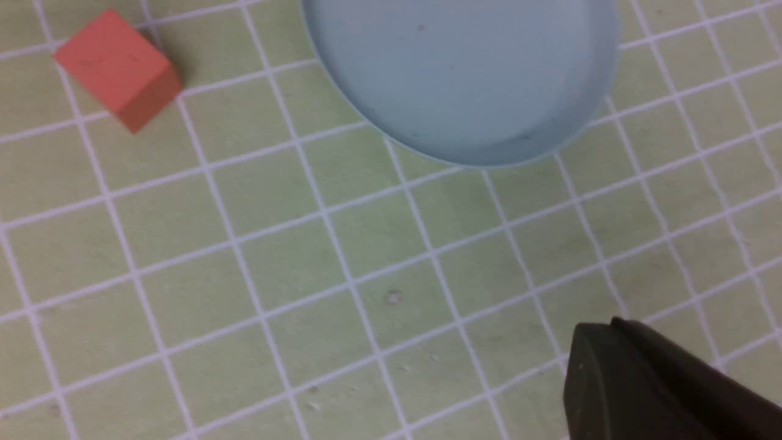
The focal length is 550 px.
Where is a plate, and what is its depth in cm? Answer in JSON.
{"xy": [476, 77], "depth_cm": 31.6}
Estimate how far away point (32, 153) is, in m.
0.260
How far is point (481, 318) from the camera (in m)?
0.293
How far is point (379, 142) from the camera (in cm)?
30.2
